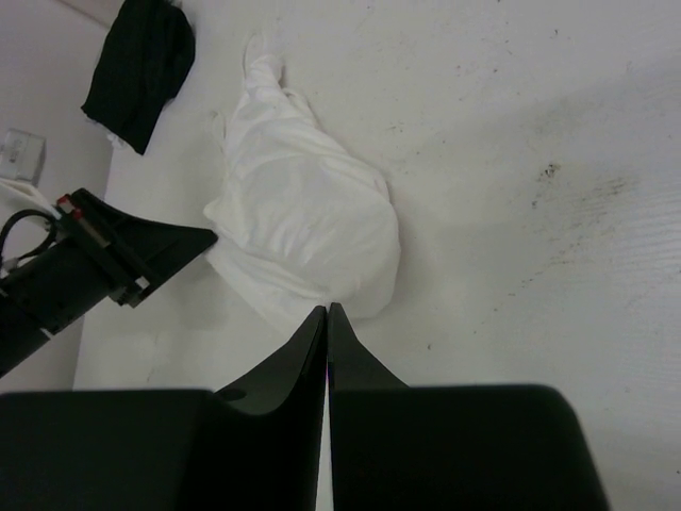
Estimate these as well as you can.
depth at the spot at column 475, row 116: 25.2 centimetres
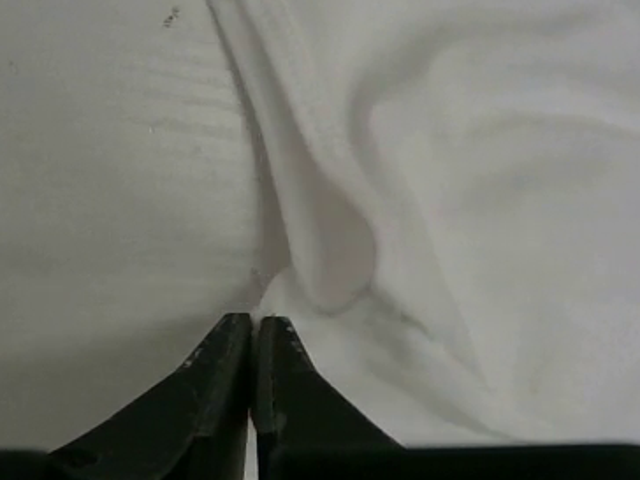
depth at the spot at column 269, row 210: 17.0 centimetres
